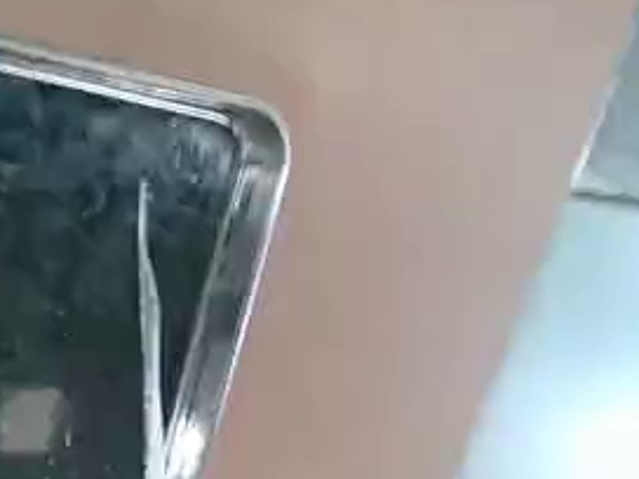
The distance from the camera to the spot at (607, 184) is 126.1 cm.
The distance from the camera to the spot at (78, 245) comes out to 37.1 cm.
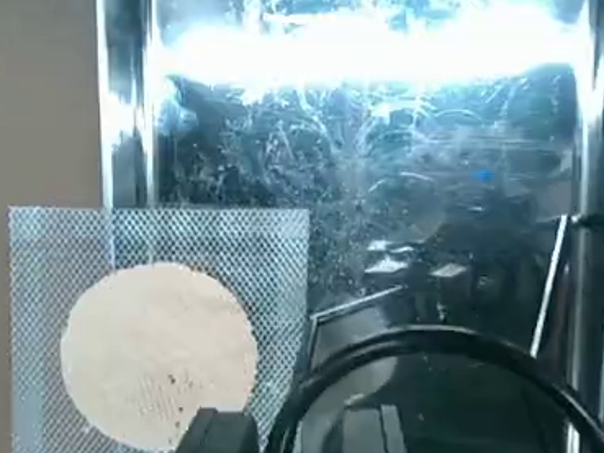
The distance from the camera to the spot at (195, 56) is 27.5 cm.
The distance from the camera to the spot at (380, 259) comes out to 26.0 cm.
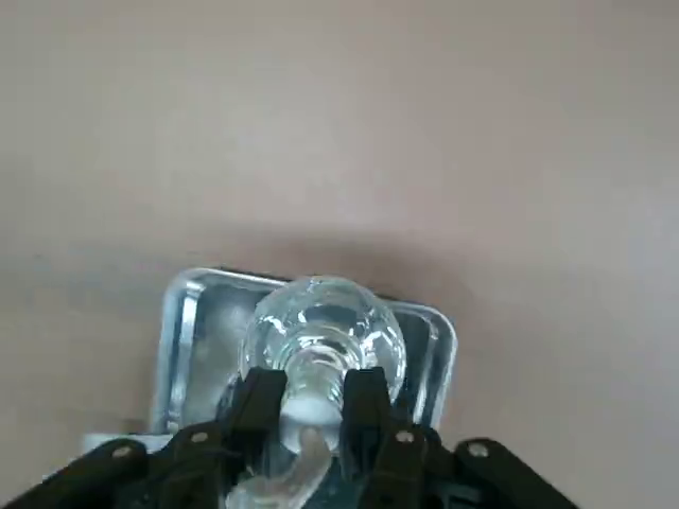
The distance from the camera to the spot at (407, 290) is 30.4 cm.
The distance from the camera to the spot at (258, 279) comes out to 28.3 cm.
